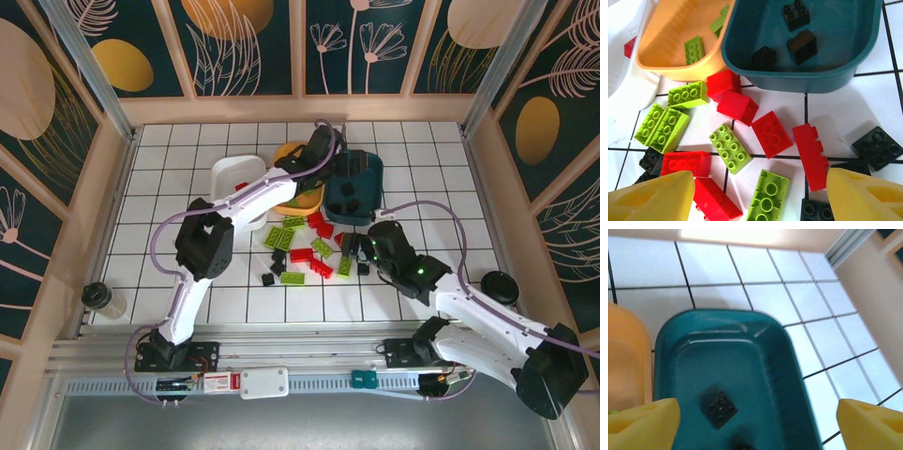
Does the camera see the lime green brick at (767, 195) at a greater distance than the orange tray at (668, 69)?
no
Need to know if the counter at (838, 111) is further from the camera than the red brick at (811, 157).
yes
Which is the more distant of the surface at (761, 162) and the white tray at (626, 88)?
white tray at (626, 88)
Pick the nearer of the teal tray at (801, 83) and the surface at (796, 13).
teal tray at (801, 83)
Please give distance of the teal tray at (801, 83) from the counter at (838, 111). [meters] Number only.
0.061
